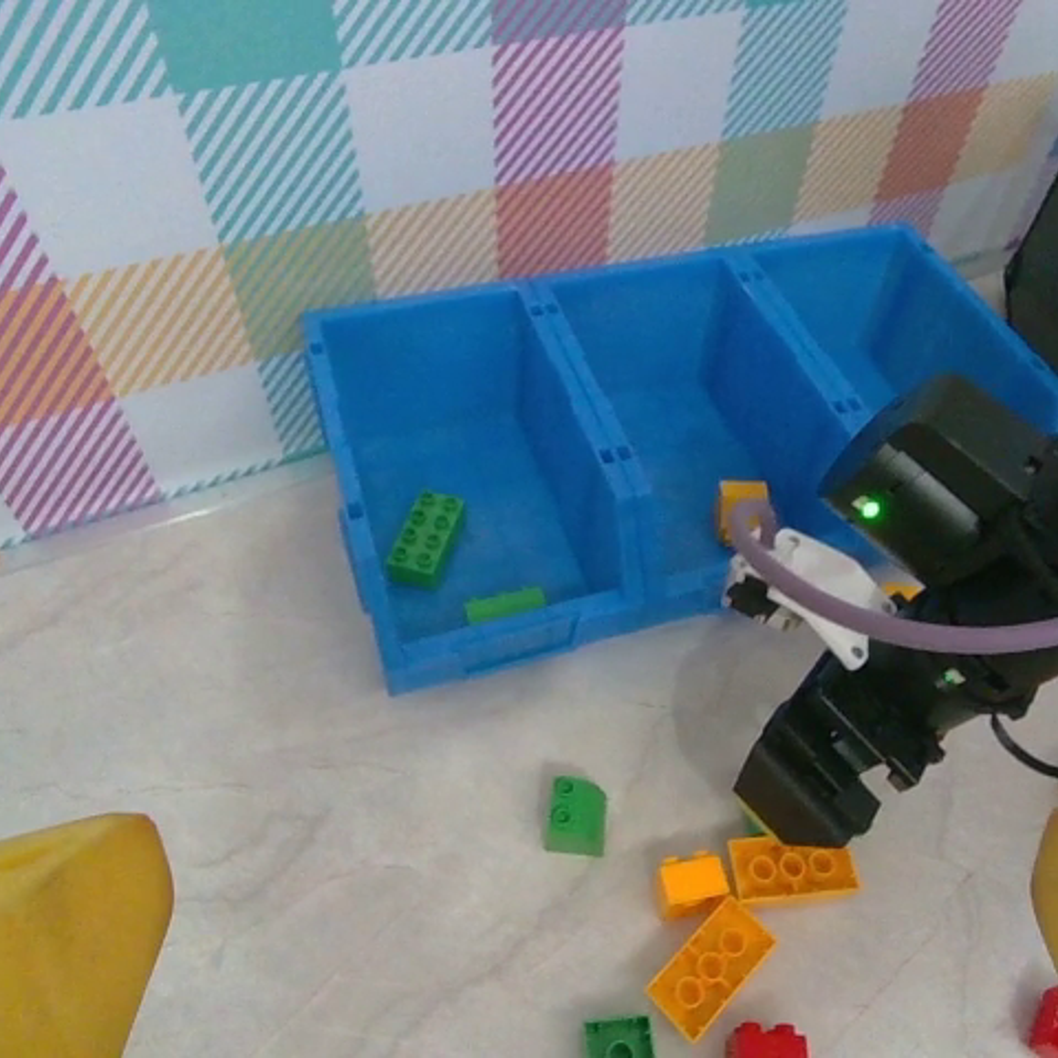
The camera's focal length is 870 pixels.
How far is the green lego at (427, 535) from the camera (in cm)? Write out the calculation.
Real span ≈ 6.6 cm
Edge pixels: (408, 584), (444, 494)
Apparent span = √((444 − 408)² + (584 − 494)²) = 97 px
Depth = focal length × real span / apparent span = 870 × 6.6 / 97 = 59.2 cm
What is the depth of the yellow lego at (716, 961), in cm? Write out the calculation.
Real span ≈ 6.3 cm
Edge pixels: (668, 1018), (754, 918)
Apparent span = √((754 − 668)² + (1018 − 918)²) = 132 px
Depth = focal length × real span / apparent span = 870 × 6.3 / 132 = 41.5 cm
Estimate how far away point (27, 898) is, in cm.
7.2
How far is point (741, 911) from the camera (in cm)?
42.8
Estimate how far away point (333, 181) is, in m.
0.509
